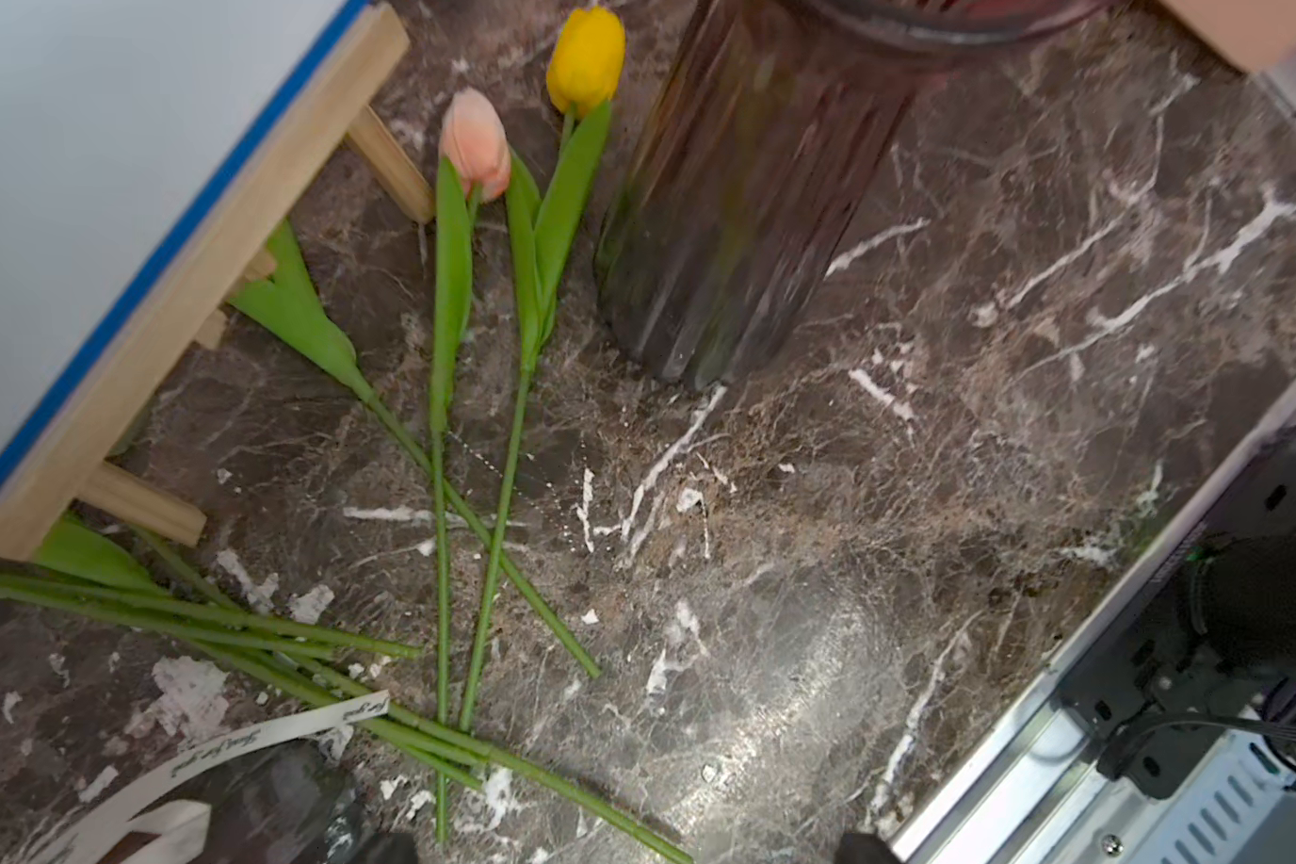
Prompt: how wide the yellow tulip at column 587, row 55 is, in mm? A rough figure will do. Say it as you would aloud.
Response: thirty-four millimetres

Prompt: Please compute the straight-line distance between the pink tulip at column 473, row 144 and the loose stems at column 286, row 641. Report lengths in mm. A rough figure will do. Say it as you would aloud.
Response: two hundred thirty millimetres

